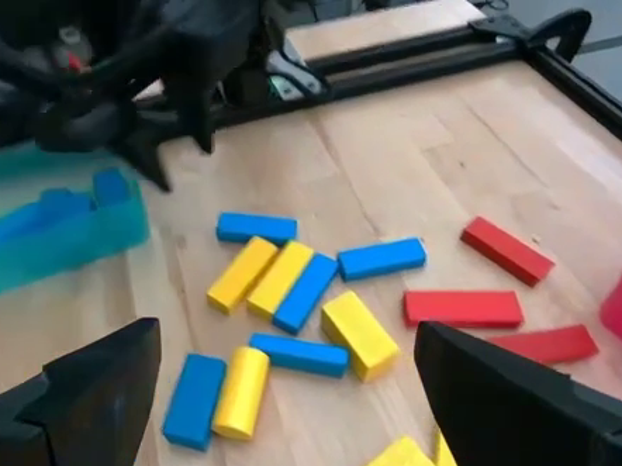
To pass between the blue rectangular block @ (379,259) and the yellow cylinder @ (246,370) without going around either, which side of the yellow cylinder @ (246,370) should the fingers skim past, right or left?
Right.
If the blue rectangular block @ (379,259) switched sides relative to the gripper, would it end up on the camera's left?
Yes.
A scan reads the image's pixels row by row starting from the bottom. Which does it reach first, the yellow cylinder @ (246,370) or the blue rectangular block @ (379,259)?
The yellow cylinder.
